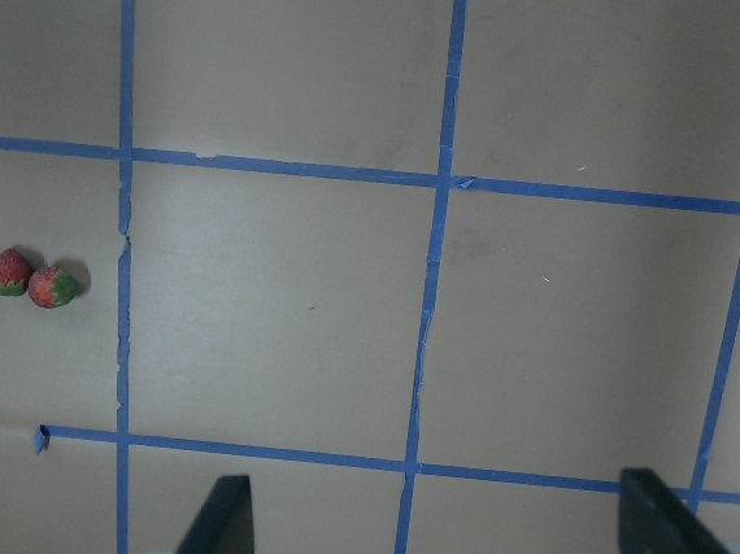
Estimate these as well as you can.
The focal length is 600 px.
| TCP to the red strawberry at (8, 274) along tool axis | 299 millimetres |
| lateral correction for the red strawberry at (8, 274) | left |
